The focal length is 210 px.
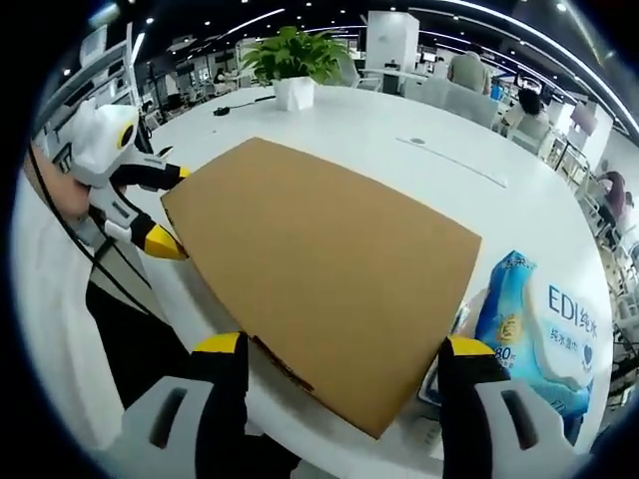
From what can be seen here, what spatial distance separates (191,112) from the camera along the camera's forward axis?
0.957 m

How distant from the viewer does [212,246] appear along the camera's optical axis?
0.134m

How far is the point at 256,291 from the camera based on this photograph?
0.113m

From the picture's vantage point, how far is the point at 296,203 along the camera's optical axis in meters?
0.156

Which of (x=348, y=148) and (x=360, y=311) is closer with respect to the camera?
(x=360, y=311)

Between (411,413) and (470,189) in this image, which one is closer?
(411,413)

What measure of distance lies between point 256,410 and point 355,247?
0.560ft

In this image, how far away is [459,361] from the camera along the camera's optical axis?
71mm

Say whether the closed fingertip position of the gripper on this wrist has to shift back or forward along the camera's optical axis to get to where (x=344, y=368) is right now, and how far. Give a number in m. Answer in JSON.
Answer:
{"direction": "back", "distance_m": 0.040}

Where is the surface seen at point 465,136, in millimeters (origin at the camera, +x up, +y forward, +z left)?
(367, 542, -441)

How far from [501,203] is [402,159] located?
22.8 cm

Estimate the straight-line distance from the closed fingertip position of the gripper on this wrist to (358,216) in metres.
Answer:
0.078

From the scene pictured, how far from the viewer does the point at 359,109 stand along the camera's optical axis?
629mm

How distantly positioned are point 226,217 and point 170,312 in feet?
0.525

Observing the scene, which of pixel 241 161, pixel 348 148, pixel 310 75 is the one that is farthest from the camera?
pixel 310 75

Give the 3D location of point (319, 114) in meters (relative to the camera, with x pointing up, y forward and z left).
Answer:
(0.422, 0.586, 0.052)

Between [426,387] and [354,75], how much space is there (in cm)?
278.7

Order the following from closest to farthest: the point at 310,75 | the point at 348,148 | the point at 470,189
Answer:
the point at 470,189, the point at 348,148, the point at 310,75

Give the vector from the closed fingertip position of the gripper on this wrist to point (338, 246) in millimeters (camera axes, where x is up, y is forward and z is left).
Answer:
(54, 4, 9)

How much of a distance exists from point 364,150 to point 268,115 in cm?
43.8

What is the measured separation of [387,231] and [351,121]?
1.738ft

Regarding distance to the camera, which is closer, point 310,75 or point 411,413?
point 411,413

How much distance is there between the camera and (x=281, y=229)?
0.141m

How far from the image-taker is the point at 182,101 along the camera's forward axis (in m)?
3.330

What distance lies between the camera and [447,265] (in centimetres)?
12.1

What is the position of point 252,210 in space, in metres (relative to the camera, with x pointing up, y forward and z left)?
(0.027, 0.154, 0.065)

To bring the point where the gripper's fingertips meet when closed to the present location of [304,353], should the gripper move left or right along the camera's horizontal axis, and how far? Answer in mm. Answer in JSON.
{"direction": "left", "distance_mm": 26}
